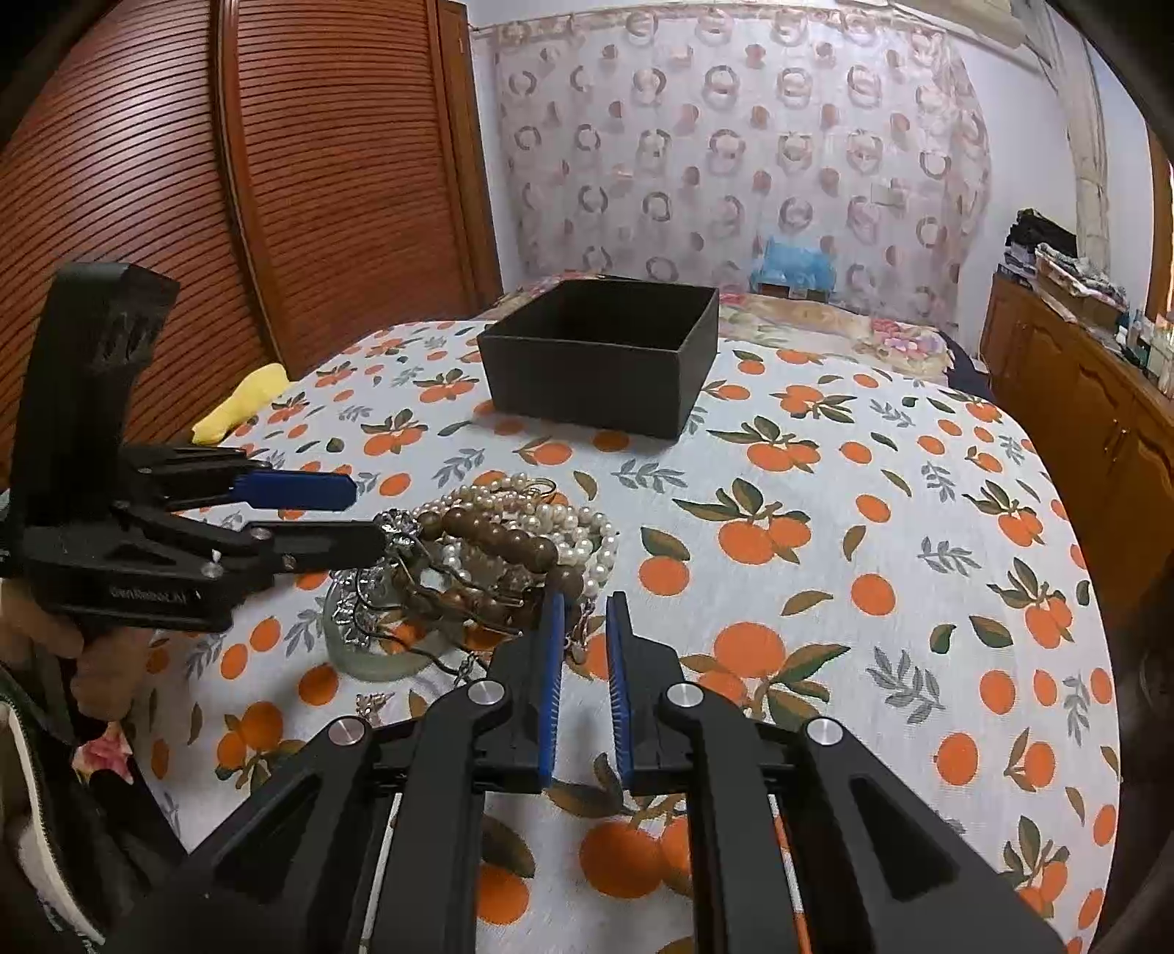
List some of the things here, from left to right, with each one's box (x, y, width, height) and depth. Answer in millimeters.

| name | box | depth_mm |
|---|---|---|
| yellow cloth | [192, 363, 98, 82] | 581 |
| black box | [478, 278, 241, 162] | 232 |
| blue plastic bag | [751, 237, 83, 56] | 1630 |

